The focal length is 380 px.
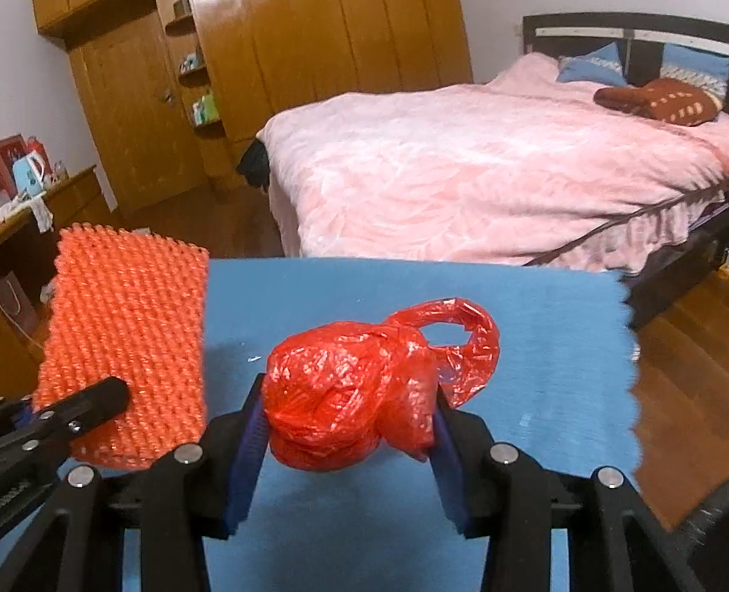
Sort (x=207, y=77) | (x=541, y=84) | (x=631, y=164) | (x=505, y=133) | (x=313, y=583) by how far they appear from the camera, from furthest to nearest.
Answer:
(x=207, y=77), (x=541, y=84), (x=505, y=133), (x=631, y=164), (x=313, y=583)

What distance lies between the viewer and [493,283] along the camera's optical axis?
380 mm

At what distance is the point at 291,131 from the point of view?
1.210 meters

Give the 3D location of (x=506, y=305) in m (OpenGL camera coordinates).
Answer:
(0.139, -0.009, -0.347)

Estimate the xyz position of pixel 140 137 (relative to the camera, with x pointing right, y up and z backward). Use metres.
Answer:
(-2.093, 1.504, -2.829)

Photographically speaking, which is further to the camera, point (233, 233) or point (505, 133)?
point (233, 233)

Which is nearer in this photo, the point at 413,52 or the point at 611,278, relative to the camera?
the point at 611,278

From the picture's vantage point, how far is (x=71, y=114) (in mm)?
2313

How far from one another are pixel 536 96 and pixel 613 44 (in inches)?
33.22

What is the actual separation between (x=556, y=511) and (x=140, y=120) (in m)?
3.823

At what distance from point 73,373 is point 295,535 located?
0.163m

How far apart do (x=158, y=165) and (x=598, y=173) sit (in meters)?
3.576

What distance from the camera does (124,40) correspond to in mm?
2291

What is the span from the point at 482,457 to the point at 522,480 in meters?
0.012

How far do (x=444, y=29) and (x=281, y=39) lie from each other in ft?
4.845

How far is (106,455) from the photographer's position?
0.139 m

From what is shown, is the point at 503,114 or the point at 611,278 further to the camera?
the point at 503,114

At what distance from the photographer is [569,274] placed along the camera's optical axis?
1.198 ft

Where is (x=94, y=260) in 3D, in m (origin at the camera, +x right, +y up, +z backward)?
(-0.157, 0.021, -0.175)

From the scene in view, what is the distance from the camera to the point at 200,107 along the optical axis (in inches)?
101.46

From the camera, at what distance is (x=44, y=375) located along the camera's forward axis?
12.5 cm

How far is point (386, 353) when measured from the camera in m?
0.115

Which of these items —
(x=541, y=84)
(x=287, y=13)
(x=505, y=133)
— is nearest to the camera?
(x=505, y=133)
